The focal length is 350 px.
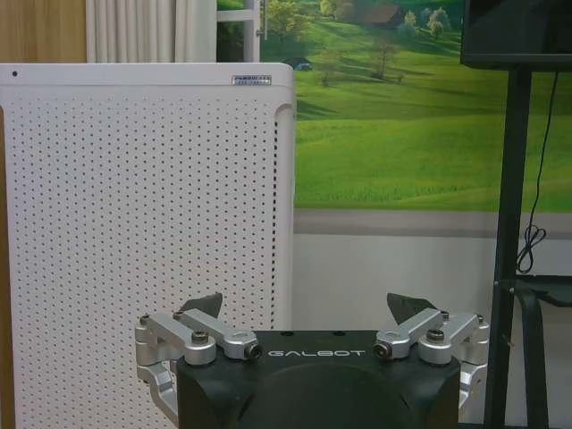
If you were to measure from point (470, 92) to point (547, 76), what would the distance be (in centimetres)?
23.1

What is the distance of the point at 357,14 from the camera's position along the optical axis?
110.4cm

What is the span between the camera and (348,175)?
3.763 ft

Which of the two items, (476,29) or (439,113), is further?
(439,113)

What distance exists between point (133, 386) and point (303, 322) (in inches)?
24.65

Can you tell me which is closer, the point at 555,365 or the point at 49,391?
the point at 49,391

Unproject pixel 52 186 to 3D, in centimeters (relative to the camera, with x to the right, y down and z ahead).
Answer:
(-44.5, -6.1, 66.3)

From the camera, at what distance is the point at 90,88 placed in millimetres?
643

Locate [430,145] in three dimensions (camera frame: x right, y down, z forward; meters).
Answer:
(0.457, -0.234, 1.119)

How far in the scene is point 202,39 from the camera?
1.016 metres

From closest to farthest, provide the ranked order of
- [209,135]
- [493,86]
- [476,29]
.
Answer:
[209,135], [476,29], [493,86]

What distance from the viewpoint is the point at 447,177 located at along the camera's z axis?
1.123m

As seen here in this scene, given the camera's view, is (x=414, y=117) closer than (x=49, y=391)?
No

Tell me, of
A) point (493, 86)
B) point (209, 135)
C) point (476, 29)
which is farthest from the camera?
point (493, 86)

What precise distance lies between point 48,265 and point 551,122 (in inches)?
55.25

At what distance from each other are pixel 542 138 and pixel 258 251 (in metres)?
1.006

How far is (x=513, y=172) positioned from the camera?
973mm

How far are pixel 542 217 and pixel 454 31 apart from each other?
0.649m

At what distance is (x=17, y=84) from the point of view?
651 millimetres

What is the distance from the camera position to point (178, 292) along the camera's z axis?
0.664 metres

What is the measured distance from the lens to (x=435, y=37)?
1.092 metres

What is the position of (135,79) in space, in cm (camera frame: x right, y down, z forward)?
(-27.6, -25.4, 63.7)

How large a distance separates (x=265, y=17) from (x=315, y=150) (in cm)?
45.5
